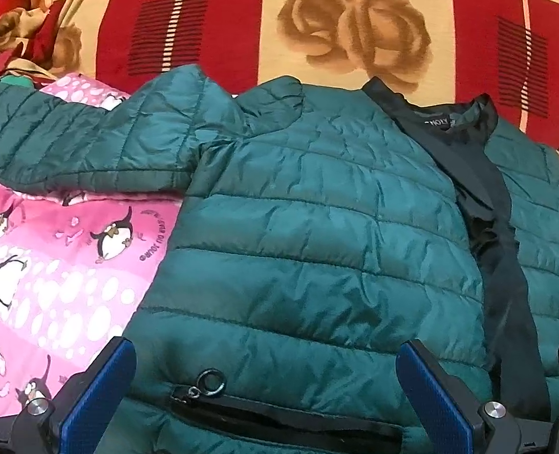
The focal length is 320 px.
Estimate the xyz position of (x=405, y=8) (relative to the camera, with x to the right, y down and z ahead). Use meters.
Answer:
(0.168, -0.293, 0.322)

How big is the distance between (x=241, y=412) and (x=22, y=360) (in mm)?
164

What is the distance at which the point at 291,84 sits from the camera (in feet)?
1.089

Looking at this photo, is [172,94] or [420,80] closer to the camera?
[172,94]

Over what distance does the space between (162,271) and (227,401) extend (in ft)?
0.287

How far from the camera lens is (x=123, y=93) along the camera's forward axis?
400 mm

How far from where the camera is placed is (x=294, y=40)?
0.362m

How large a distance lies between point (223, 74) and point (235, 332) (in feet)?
1.168

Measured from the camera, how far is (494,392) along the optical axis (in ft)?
0.420

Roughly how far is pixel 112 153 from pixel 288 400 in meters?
0.214

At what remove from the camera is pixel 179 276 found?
17.3cm

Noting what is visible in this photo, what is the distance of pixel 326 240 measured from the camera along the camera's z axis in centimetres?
19.1

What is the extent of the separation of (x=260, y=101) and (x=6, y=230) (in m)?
0.309

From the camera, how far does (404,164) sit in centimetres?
25.6

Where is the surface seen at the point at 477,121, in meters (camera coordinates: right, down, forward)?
(0.245, -0.137, 0.320)

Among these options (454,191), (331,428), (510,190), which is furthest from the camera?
(510,190)

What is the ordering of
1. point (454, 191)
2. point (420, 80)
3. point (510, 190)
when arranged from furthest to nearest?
point (420, 80) > point (510, 190) > point (454, 191)

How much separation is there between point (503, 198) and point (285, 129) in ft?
0.720

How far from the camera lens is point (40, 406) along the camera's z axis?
0.184 ft

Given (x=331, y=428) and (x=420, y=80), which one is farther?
(x=420, y=80)

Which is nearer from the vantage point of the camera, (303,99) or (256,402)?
(256,402)

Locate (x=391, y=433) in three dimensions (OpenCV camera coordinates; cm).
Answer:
(5.4, 9.4, 11.7)

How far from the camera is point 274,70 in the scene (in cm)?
37.8
